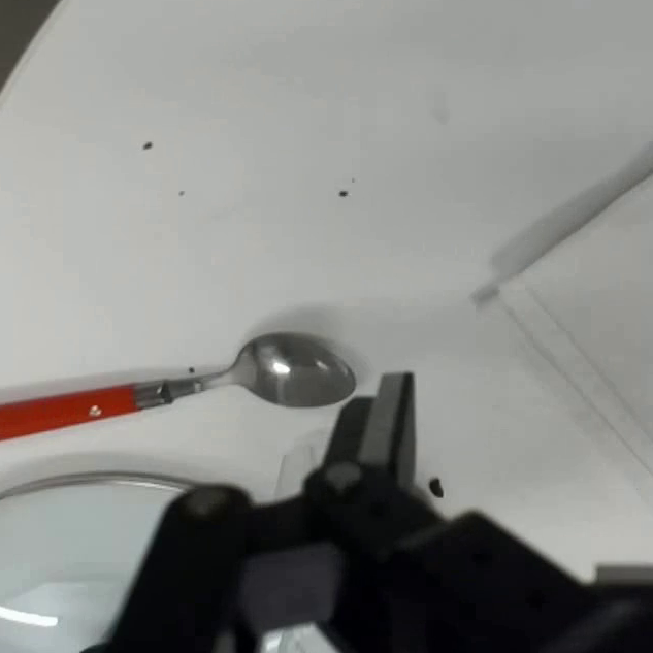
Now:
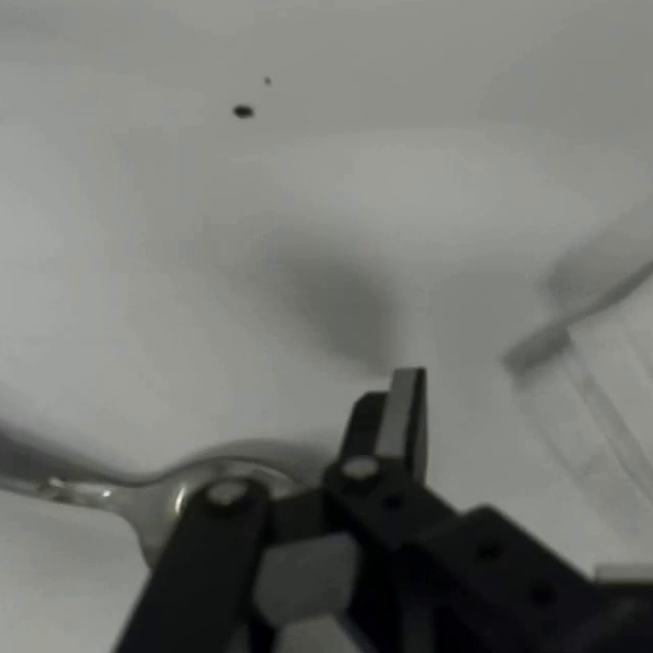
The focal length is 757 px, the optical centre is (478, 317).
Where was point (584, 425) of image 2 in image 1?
[515, 332]
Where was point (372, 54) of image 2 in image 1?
[398, 167]
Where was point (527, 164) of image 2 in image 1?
[474, 210]
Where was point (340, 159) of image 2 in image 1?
[386, 212]
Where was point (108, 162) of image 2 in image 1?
[285, 219]
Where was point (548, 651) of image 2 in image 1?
on the gripper
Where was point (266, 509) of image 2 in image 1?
on the gripper
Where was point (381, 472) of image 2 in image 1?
on the gripper
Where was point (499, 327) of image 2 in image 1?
[467, 285]
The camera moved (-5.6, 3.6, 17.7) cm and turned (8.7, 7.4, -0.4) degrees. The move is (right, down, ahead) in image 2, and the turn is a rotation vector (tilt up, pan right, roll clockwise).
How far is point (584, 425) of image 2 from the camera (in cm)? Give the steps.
In image 1: (515, 332)
Lens distortion: small
Corrected for the turn = (515, 332) rotated by (-8.7, -7.4, 0.4) degrees = (416, 448)
Disparity in x = 416 - 584 = -168 px
Pixels from centre = 416 - 478 = -62 px
Depth = (focal length · move right - pixels from centre · move ahead) / disparity = (757 · (-5.6) - (-62) · 17.7) / (-168) = (-4239.2 - (-1097.4)) / (-168) = -3141.8 / (-168) = 18.7 cm
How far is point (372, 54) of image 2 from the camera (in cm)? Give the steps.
In image 1: (398, 167)
Lens distortion: small
Corrected for the turn = (398, 167) rotated by (-8.7, -7.4, 0.4) degrees = (300, 281)
Disparity in y = 281 - 54 = 227 px
Pixels from centre = 281 - 317 = -36 px
Depth = (focal length · move down - pixels from centre · move ahead) / disparity = (757 · 3.6 - (-36) · 17.7) / 227 = (2725.2 - (-637.2)) / 227 = 3362.4 / 227 = 14.8 cm
